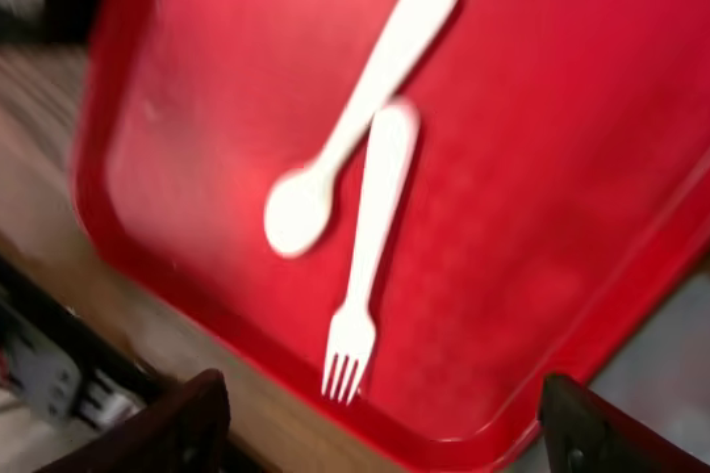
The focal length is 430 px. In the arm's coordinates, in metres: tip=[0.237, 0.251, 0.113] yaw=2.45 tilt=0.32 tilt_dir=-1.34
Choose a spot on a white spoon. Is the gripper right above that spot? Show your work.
White spoon: at (349, 132)
Spot straight below the gripper: (449, 247)
Offset right in the image ≈ -0.052 m
Offset up in the image ≈ 0.056 m
Image right, in the arm's axes = (cos(yaw), sin(yaw)) = (cos(2.45), sin(2.45)) = (-0.770, 0.638)
Image up, in the arm's axes = (-sin(yaw), cos(yaw)) = (-0.638, -0.770)
Move = offset right × image right + offset up × image up = -0.052 × (-0.770, 0.638) + 0.056 × (-0.638, -0.770) = (0.004, -0.076) m
Target = tip + move = (0.237, 0.251) + (0.004, -0.076) = (0.241, 0.175) m
Distance to move = √(0.004² + (-0.076)²) = 0.076 m
Lined up (within 0.02 m)? 0.076 ≥ 0.02, so no
